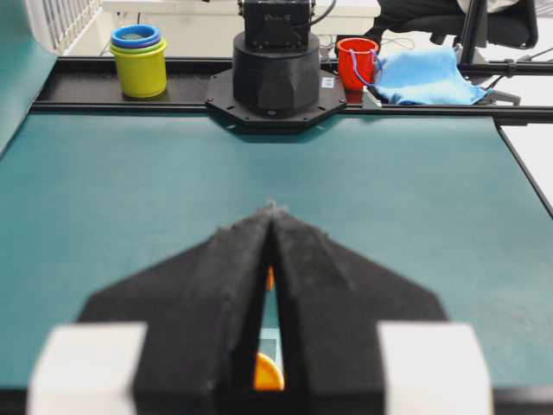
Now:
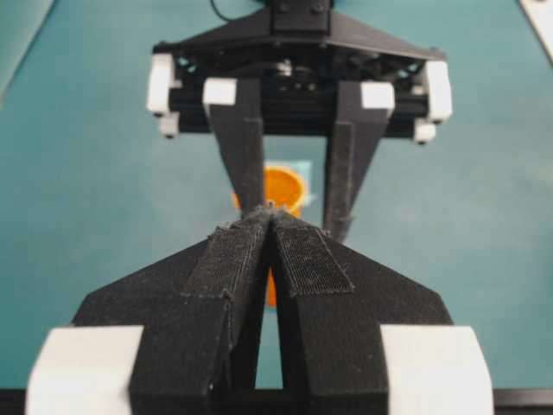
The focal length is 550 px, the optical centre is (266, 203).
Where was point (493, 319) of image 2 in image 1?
out of view
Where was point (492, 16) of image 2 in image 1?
[481, 156]
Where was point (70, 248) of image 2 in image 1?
out of view
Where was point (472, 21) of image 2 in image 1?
[460, 160]
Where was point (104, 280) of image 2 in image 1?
out of view
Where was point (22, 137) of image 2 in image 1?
out of view
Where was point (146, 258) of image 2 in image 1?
out of view
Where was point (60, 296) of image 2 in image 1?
out of view
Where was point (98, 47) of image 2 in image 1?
[60, 181]
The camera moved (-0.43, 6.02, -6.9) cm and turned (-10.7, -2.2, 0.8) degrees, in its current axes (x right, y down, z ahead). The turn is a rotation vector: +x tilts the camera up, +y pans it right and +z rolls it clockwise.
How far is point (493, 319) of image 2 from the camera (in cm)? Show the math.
Match in image 1: out of view, so can't triangulate
Estimated depth: about 41.6 cm
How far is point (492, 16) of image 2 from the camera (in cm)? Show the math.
Match in image 1: (481, 156)
Lens distortion: small
With the camera's turn undone = (481, 156) rotated by (10.7, 2.2, -0.8) degrees = (512, 45)
Parallax in y = 45 - 16 = 29 px
Pixels from centre = 45 - 203 = -158 px
Depth = (focal length * move down - pixels from centre * move ahead) / parallax = (550 * 6.02 - (-158) * (-6.9)) / 29 = (3311 - 1090.2) / 29 = 2220.8 / 29 = 76.6 cm
